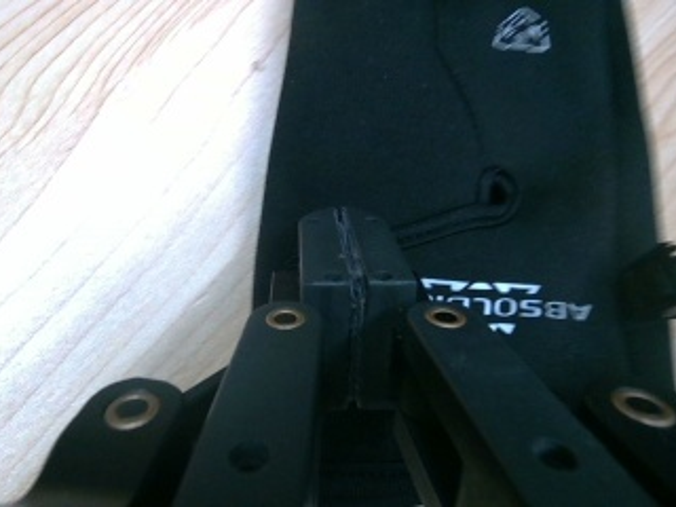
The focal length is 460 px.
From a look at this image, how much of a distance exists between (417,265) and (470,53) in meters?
0.08

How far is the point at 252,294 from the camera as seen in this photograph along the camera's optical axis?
0.401ft

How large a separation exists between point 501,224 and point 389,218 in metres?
0.03

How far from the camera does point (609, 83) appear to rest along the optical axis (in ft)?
0.55

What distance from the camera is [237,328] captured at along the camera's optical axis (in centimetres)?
12.0

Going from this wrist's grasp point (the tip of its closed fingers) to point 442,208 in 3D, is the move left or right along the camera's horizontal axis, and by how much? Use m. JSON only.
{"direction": "right", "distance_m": 0.027}

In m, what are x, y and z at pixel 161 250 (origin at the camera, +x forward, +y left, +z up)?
(0.122, 0.048, 0.001)

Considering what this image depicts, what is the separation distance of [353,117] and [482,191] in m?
0.04

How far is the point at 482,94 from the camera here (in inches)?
5.97

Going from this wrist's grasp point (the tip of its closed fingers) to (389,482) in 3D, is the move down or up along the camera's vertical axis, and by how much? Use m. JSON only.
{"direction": "down", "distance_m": 0.047}

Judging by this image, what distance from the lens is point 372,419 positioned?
10.0 cm

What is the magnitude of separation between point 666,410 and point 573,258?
0.259 ft

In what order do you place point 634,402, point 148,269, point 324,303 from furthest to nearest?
point 148,269 > point 324,303 > point 634,402

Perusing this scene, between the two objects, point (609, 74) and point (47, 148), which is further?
point (609, 74)

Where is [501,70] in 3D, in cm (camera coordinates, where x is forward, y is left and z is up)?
(15.7, -5.4, 6.1)

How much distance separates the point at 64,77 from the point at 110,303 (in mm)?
72

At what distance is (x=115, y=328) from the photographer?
114 millimetres

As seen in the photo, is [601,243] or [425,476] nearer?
[425,476]

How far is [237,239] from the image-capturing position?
0.13 m

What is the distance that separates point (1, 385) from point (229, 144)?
8.7 centimetres

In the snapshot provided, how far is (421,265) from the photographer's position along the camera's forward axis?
0.12 m

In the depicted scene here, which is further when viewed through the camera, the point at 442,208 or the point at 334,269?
the point at 442,208

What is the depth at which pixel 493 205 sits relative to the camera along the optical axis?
0.14 meters

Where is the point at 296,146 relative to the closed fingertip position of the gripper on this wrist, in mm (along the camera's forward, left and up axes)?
(18, 14, 32)

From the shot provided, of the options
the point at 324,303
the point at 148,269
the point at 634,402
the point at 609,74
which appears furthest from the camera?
the point at 609,74

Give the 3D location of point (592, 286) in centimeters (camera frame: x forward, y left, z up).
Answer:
(13.3, -7.1, -0.9)

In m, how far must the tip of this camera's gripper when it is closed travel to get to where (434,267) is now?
0.03
